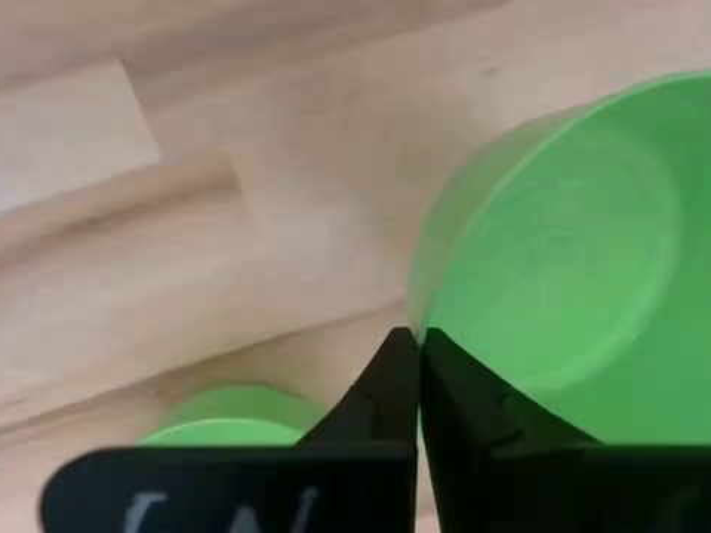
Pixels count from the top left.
1. So how far away from us is the spot at (191, 62) in this picture? Answer in a sentence.
It's roughly 19.6 cm from the lens.
2. Any idea how far the spot at (191, 62) is from the spot at (107, 311)? Tell me briefly.
About 11.8 cm apart.
3. Can you tell how far the spot at (378, 231) is from the camera? Tell me briefly.
Approximately 22.4 cm.
